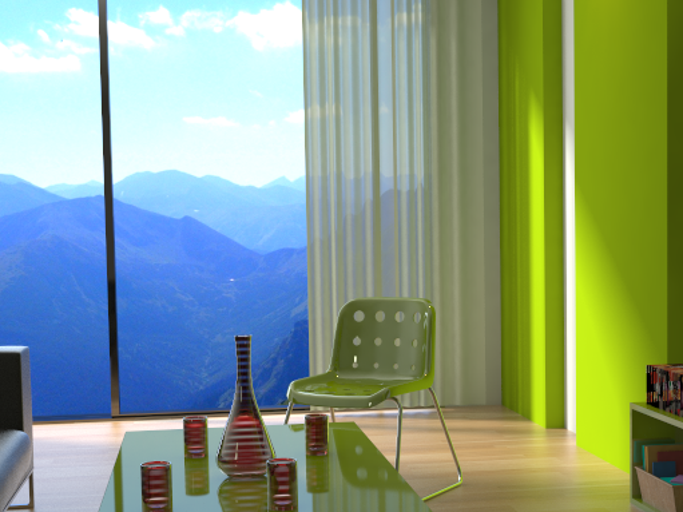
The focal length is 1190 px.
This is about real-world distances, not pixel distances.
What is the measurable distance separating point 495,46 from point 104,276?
689 cm

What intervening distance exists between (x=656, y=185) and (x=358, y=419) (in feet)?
8.40

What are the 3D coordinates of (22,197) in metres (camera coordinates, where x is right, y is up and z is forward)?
(-3.31, 0.60, 12.52)

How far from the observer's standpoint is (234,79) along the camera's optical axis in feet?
42.2

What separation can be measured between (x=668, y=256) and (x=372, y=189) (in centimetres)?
250

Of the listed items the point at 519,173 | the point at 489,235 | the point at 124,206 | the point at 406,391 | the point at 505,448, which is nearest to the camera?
the point at 406,391

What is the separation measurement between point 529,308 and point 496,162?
1.03 m

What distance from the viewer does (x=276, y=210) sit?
12.9m

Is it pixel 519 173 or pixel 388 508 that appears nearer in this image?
pixel 388 508

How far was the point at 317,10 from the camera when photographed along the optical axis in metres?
6.63

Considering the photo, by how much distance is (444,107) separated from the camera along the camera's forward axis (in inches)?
266

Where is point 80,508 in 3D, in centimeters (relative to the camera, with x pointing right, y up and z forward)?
(-99, -96, 451)

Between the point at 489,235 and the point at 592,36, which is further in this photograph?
the point at 489,235

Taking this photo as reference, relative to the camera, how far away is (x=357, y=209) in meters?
6.70

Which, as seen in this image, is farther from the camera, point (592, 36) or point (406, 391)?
point (592, 36)

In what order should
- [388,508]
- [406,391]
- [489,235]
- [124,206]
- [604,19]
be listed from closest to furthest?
[388,508] → [406,391] → [604,19] → [489,235] → [124,206]

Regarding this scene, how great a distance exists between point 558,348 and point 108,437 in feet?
7.72

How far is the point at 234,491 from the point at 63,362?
32.4 feet

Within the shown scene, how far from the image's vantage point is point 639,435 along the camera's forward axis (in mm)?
4346

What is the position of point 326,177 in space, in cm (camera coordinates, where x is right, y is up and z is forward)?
(-8, 44, 669)

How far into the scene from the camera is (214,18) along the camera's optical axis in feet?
42.2

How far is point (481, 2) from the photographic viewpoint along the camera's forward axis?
689 cm

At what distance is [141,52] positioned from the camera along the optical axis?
12768 mm
